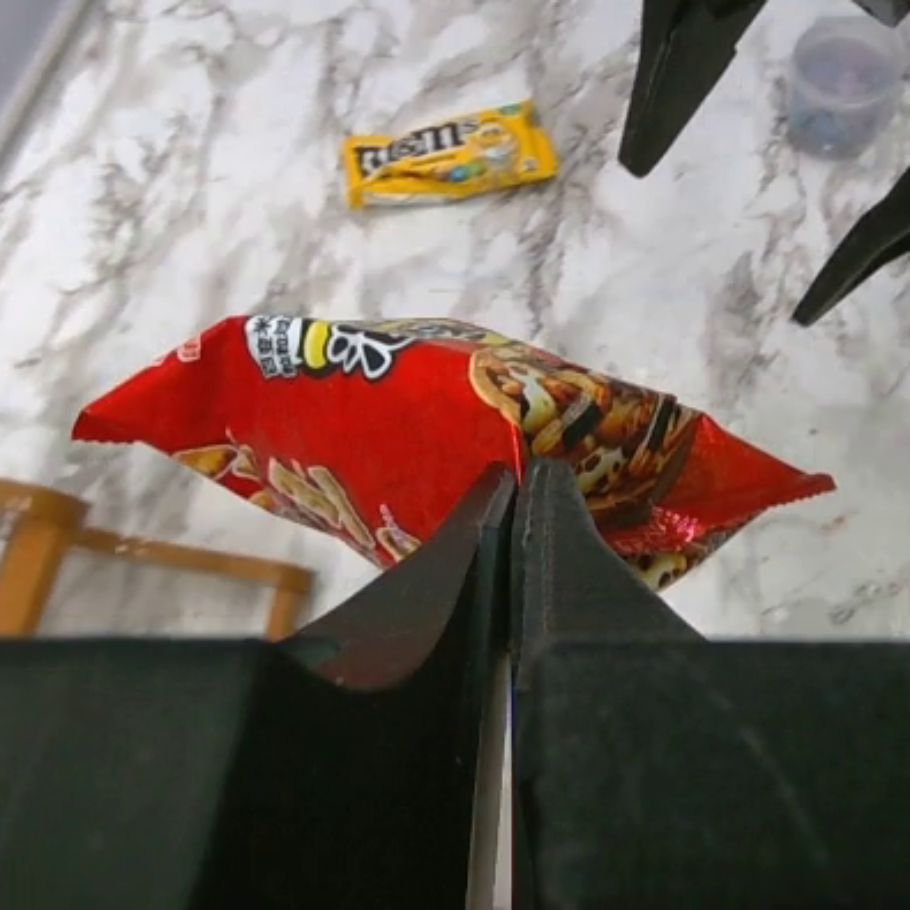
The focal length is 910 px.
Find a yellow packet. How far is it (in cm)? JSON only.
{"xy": [448, 155], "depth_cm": 53.8}
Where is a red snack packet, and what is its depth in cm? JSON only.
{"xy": [397, 427], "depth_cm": 15.7}
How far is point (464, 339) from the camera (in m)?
0.17
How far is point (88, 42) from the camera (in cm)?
64.6
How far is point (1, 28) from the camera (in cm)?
62.7
